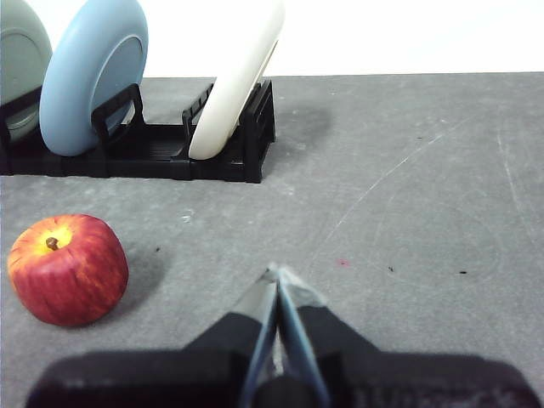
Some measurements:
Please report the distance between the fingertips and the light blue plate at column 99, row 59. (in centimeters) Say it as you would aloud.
Thirty-three centimetres
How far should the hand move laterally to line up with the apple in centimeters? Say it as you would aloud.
Left by thirteen centimetres
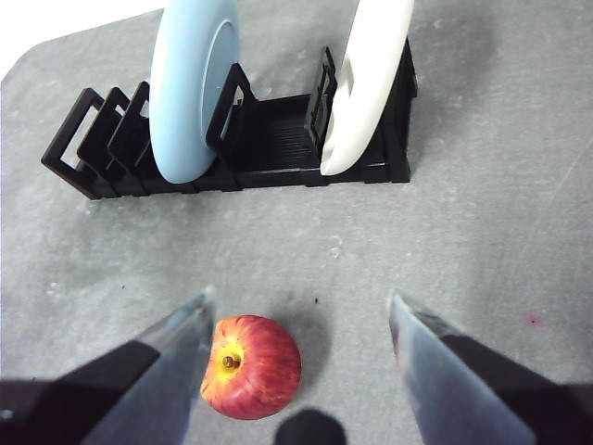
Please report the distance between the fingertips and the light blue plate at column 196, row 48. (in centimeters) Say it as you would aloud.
Twenty-six centimetres
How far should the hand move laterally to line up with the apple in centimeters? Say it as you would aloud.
Left by three centimetres
